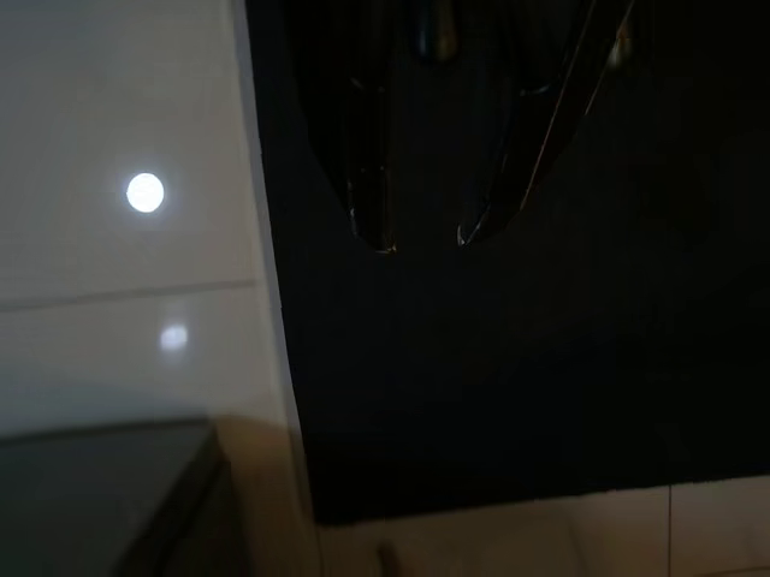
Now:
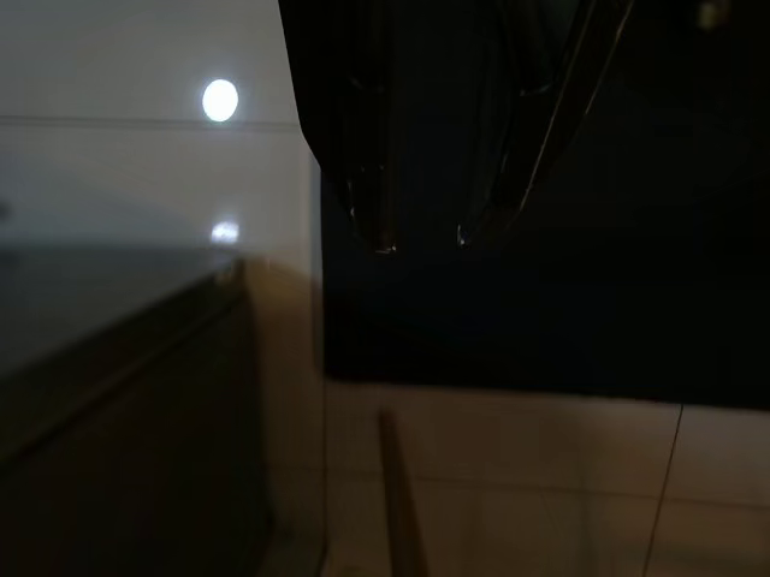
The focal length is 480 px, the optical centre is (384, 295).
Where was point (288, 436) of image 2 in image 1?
out of view
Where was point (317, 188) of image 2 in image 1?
[284, 338]
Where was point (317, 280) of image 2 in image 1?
[294, 428]
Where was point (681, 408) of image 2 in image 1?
[669, 488]
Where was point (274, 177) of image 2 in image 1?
[238, 334]
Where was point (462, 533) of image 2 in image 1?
out of view
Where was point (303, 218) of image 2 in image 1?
[273, 370]
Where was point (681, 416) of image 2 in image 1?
[671, 495]
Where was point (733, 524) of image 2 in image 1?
out of view
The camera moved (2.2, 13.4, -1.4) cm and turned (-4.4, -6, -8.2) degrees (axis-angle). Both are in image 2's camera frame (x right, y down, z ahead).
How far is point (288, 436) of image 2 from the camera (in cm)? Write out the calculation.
Same point in image 1: out of view, so can't triangulate
Depth by eye ≈ 76.5 cm
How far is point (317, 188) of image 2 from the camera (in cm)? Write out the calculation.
Same point in image 1: (284, 338)
Lens distortion: small
Without the rotation = (284, 338) rotated by (4.4, 6, 8.2) degrees = (333, 290)
Disparity in y = 290 - 188 = 102 px
Pixels from centre = 290 - 295 = -5 px
Depth = (focal length · move down - pixels from centre · move ahead) / disparity = (480 · 13.4 - (-5) · (-1.4)) / 102 = (6432 - 7) / 102 = 6425 / 102 = 63.0 cm
